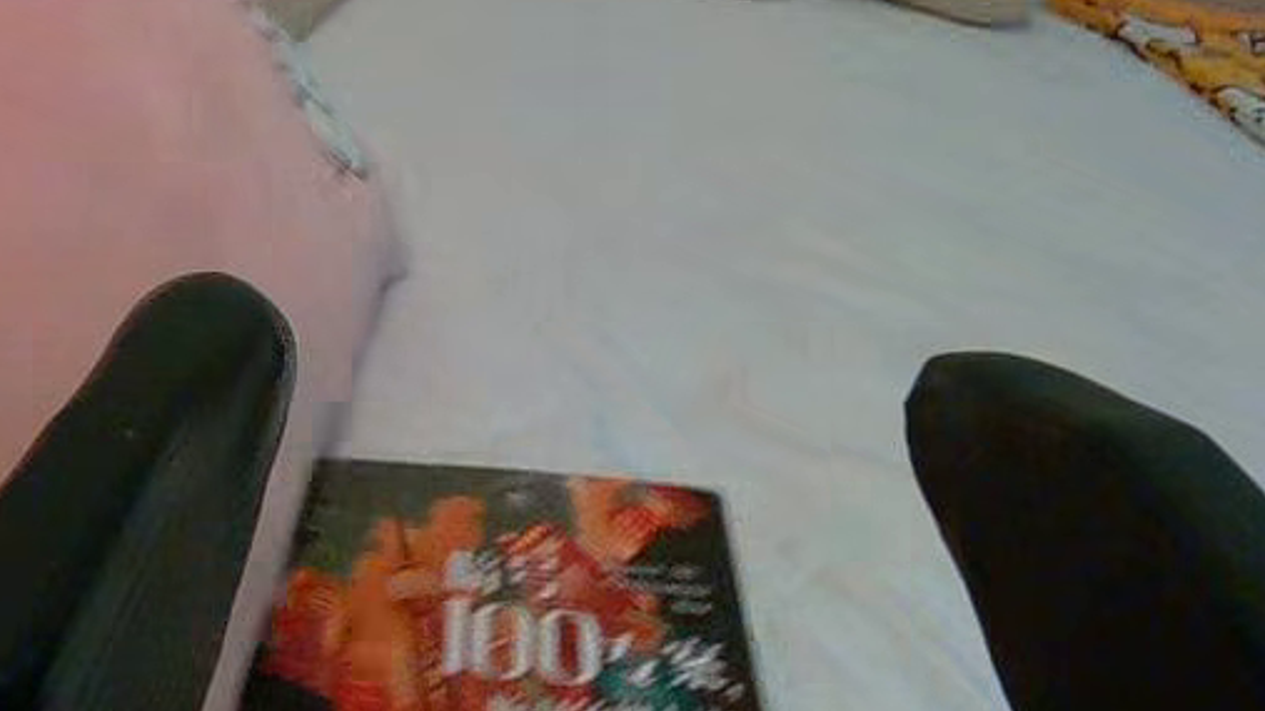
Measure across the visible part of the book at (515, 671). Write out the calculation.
Physical size ≈ 13.9 cm
Endpoints: (253, 671), (752, 671)
Apparent size = 752 − 253 = 499 px
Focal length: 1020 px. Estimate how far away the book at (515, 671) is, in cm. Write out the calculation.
Depth = focal length × physical size / apparent size = 1020 × 13.9 / 499 = 28.4 cm
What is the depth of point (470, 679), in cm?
27.9
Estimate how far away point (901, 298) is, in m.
0.53
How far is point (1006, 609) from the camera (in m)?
0.09
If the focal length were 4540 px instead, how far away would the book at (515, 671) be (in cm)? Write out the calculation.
Depth = focal length × physical size / apparent size = 4540 × 13.9 / 499 = 126.5 cm
